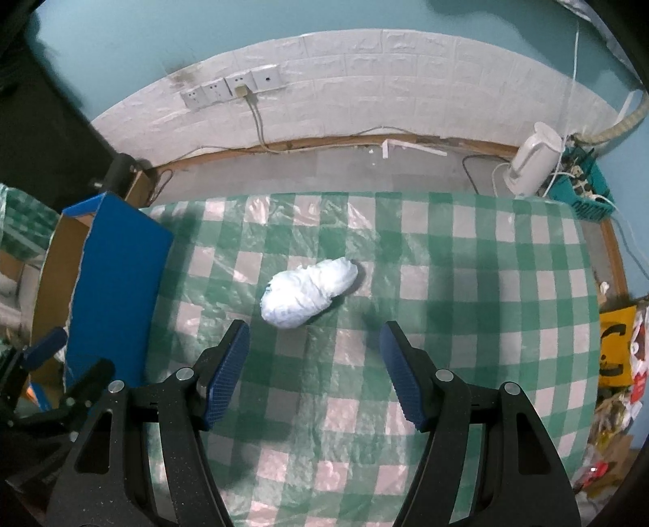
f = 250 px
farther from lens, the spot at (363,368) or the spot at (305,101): spot at (305,101)
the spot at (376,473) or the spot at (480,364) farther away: spot at (480,364)
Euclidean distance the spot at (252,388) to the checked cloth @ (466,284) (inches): 9.6
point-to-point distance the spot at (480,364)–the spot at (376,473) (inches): 6.0
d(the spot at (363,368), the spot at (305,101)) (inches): 28.5
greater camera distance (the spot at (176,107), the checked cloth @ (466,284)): spot at (176,107)
